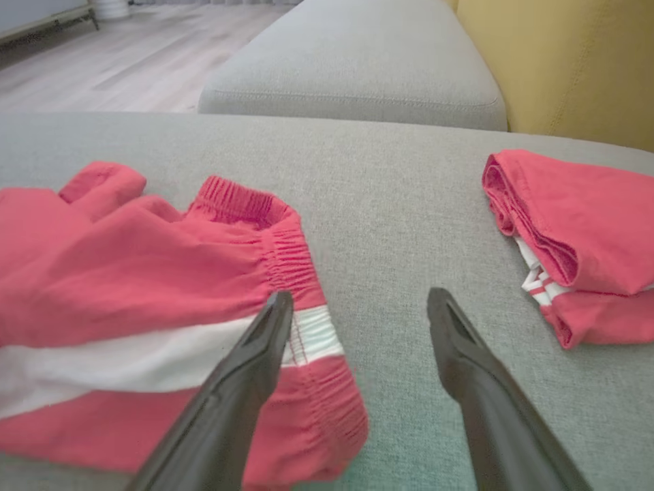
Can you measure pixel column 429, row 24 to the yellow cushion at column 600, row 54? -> 0.509 metres
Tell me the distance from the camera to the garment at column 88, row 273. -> 0.122 metres
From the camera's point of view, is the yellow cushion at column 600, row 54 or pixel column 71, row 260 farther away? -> the yellow cushion at column 600, row 54
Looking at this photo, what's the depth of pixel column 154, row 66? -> 1.868 metres
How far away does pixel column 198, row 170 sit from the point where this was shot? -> 0.301 metres
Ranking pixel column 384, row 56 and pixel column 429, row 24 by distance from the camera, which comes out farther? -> pixel column 429, row 24
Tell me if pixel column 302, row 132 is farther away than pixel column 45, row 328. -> yep
